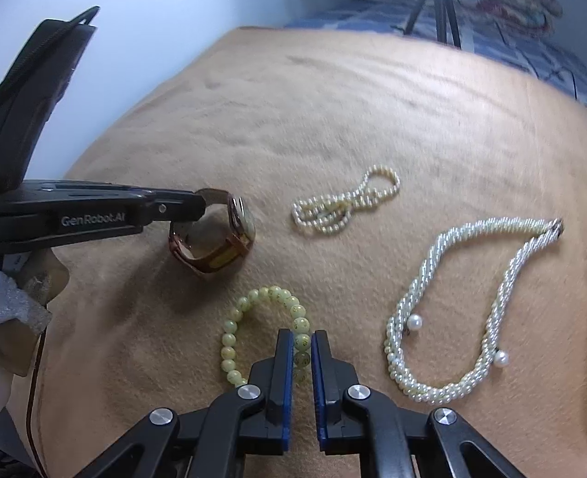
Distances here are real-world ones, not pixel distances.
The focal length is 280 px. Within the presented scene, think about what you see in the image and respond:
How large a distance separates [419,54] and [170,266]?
0.40 meters

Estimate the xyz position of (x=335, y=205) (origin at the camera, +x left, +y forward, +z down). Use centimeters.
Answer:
(-2.6, 17.2, -2.1)

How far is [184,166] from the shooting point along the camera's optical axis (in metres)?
0.23

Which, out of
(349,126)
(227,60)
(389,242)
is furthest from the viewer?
(227,60)

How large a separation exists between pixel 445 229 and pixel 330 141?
0.363ft

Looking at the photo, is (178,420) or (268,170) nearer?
(178,420)

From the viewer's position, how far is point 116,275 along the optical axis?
0.18 meters

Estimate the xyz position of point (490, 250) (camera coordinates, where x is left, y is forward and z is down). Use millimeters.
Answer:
(-116, 138, 5)

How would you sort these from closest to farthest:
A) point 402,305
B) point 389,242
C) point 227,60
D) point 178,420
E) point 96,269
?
point 178,420 < point 402,305 < point 389,242 < point 96,269 < point 227,60

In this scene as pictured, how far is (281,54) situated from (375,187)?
0.28 metres

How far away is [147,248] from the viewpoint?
18.5 cm

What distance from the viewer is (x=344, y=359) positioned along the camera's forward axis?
12.4cm

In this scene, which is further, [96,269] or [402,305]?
[96,269]

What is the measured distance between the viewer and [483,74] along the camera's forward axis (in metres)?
0.27

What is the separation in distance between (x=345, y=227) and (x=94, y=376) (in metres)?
0.19

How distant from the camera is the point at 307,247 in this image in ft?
0.53

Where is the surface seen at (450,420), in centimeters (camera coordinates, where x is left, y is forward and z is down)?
(-4.2, 5.5, 4.7)

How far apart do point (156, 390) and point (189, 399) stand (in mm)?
23

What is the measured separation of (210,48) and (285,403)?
1.854 ft

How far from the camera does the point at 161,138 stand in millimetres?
270

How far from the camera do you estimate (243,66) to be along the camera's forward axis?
33.5 cm

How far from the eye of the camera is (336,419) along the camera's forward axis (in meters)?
0.07

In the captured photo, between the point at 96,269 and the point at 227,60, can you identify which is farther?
the point at 227,60
